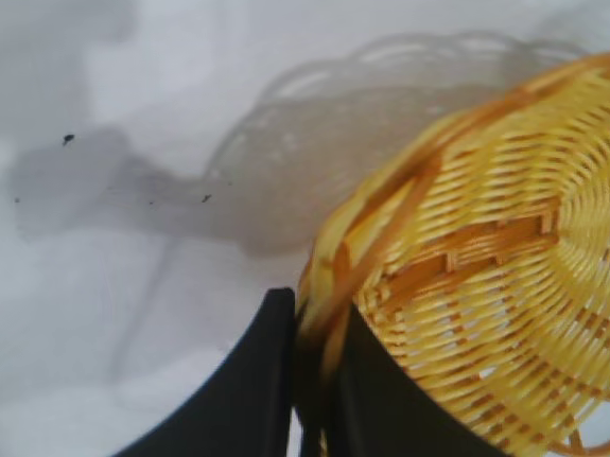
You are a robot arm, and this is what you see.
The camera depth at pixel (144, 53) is 15 centimetres.
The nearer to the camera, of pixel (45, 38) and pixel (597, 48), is pixel (45, 38).
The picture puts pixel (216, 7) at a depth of 16 centimetres.
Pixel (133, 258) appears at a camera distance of 17 centimetres.
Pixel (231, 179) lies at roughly 17 centimetres from the camera.
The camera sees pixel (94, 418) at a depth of 18 centimetres.
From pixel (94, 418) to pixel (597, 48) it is 22 centimetres.
